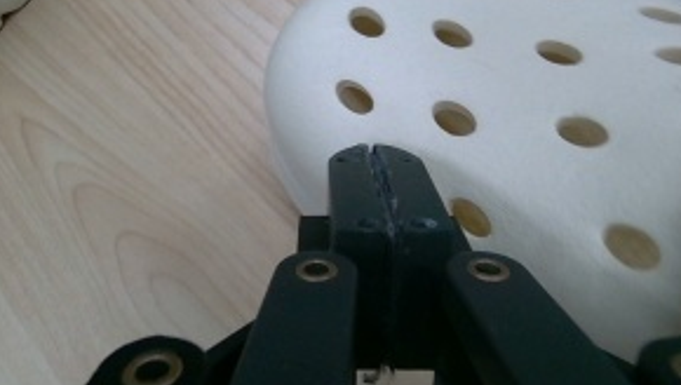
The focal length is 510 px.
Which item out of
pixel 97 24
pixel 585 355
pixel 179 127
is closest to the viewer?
pixel 585 355

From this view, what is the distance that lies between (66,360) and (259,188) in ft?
0.291

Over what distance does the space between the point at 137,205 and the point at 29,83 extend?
8.5 centimetres

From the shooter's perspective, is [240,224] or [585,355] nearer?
[585,355]

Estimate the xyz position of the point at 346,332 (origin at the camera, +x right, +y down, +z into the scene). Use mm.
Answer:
(1, 17, 62)

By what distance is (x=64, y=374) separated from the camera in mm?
176

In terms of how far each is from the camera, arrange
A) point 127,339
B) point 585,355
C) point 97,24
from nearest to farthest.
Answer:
point 585,355, point 127,339, point 97,24

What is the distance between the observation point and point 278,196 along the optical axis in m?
0.179

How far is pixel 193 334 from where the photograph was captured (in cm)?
17.1

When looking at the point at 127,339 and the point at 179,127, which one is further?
the point at 179,127

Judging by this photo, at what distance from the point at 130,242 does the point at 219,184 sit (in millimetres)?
39

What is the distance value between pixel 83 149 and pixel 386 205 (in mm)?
160

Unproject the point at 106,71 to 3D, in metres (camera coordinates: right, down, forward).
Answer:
(-0.099, -0.051, 0.211)

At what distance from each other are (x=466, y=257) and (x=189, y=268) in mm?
124

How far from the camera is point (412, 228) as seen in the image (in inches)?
3.09

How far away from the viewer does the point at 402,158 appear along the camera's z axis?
0.104 m

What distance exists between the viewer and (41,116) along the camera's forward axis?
211 millimetres

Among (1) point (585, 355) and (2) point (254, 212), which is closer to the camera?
(1) point (585, 355)

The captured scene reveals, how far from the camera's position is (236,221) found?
0.589 ft

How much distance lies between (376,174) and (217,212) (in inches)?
3.86

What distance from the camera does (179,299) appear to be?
175mm

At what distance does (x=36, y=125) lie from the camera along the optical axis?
210 millimetres

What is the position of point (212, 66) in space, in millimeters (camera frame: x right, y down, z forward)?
(-51, -50, 201)
